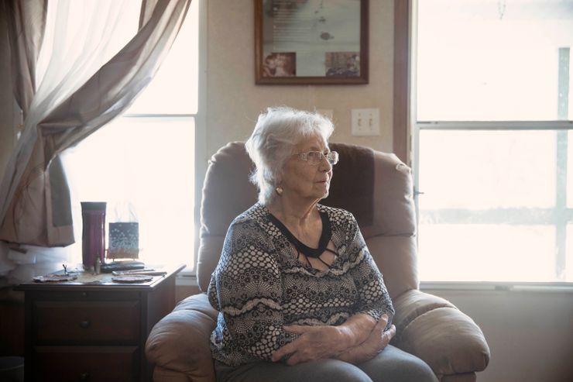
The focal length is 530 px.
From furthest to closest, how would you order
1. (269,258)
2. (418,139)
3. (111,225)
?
(418,139) > (111,225) > (269,258)

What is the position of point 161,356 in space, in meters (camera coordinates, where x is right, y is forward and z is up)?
(-0.33, 1.39, -0.44)

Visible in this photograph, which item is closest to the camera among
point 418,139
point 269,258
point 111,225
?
point 269,258

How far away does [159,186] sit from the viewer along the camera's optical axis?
2.41 metres

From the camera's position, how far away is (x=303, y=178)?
1595 mm

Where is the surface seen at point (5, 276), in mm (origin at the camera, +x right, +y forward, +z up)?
(-1176, 2205, -357)

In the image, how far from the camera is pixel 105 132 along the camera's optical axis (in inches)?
92.6

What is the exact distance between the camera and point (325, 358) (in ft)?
4.61

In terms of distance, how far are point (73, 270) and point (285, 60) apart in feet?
4.03

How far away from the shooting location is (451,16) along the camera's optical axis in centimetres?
240

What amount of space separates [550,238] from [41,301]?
2108mm

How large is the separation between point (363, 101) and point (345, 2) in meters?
0.43

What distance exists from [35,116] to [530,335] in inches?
91.5

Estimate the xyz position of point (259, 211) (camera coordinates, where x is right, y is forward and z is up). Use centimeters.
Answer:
(-8, 161, -6)

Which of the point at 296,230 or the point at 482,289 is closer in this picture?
the point at 296,230

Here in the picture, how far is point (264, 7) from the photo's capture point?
2.30m

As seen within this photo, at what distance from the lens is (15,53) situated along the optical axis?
222 centimetres

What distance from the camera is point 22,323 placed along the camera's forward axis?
236cm

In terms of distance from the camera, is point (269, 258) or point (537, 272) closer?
point (269, 258)

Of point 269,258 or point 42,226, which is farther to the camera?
point 42,226

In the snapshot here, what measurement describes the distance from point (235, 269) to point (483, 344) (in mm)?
703

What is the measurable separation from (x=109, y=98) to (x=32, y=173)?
428mm

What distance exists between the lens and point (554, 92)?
238 centimetres
